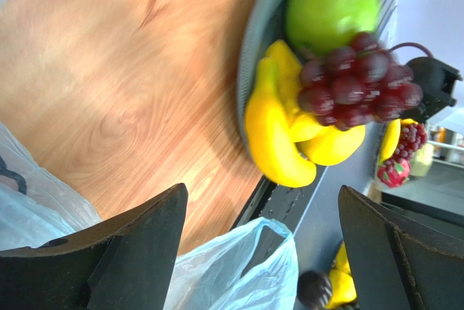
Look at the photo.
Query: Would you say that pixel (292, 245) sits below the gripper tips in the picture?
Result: Yes.
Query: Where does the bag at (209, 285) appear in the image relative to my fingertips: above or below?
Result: Below.
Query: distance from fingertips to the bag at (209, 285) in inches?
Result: Roughly 6.4 inches.
